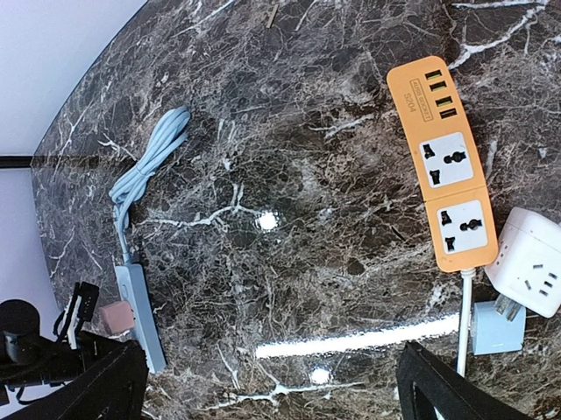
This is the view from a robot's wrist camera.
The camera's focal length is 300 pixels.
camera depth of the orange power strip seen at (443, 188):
19 cm
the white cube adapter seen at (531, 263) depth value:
14 cm
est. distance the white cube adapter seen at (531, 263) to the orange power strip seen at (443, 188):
8 cm
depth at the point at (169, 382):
42 cm
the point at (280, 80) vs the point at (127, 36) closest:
the point at (280, 80)
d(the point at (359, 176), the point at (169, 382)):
43 cm
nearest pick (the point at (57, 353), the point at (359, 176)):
the point at (359, 176)
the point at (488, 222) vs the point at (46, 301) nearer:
the point at (488, 222)
